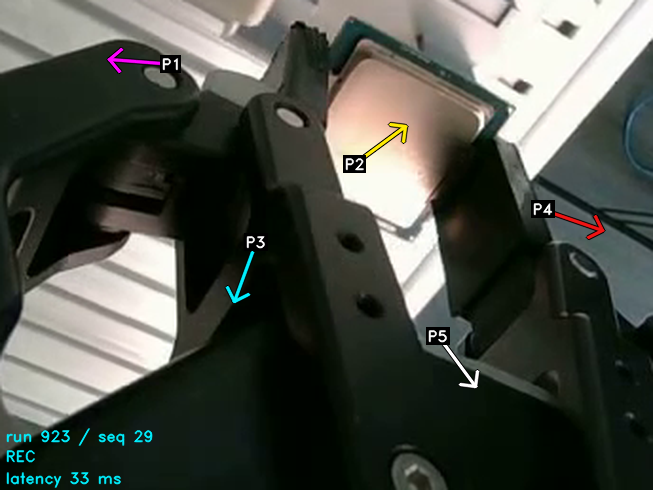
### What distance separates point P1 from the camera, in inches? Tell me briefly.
Depth: 4.1 inches.

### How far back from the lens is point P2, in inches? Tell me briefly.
About 5.8 inches.

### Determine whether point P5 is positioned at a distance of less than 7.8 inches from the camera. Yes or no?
Yes

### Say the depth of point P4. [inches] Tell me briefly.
Roughly 60.3 inches from the viewpoint.

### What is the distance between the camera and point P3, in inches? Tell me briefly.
Maybe 3.8 inches.

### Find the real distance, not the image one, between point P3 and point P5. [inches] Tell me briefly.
Just about 1.2 inches.

